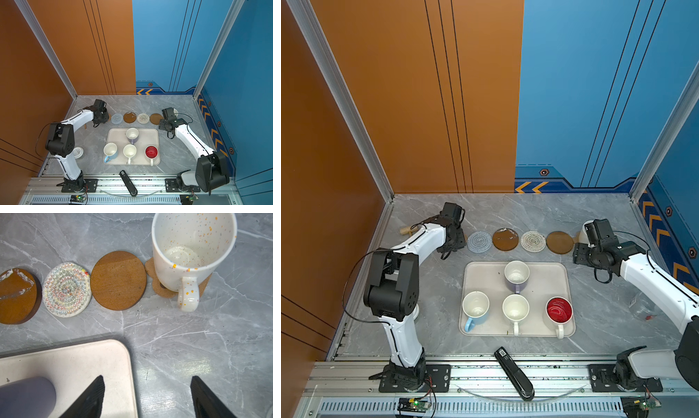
Along the tool axis, the speckled cup at (192,249) sits beyond the tool tip by 17.3 cm.
In my own camera frame, to point at the paw-shaped coaster at (161,289) I have to go up.
Along the tool axis, the paw-shaped coaster at (161,289) sits beyond the tool tip by 15.4 cm.
